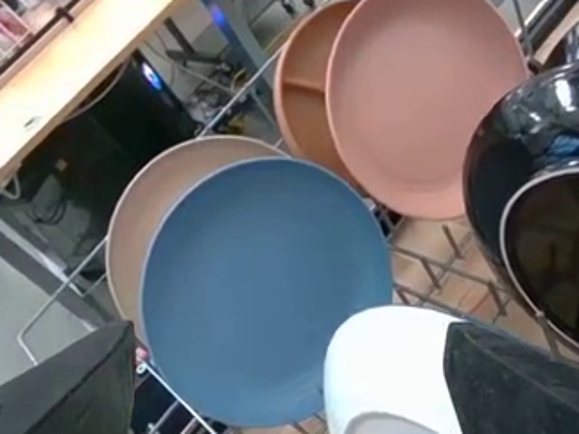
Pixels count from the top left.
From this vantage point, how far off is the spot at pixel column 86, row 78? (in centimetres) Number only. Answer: 166
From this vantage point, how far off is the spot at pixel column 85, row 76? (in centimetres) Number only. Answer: 168
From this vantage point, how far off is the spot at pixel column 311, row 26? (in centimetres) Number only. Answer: 52
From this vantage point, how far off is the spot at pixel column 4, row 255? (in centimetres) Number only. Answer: 193
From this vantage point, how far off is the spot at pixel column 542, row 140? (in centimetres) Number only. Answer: 29
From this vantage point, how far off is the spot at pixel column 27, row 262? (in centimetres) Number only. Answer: 198
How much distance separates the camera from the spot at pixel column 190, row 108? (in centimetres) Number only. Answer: 284
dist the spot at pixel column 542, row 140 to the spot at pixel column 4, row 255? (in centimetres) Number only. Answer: 199
